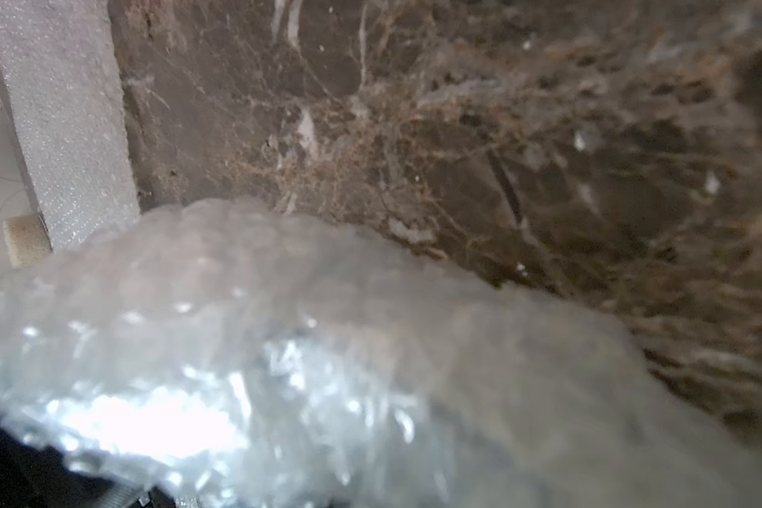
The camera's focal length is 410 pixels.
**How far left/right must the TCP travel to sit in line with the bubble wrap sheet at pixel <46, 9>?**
left 21.2cm

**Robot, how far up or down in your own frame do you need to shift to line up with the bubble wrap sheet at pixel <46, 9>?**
up 8.1cm

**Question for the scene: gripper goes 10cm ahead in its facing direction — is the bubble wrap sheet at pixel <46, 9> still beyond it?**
yes

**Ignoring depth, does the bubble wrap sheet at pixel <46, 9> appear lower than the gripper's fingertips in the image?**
no

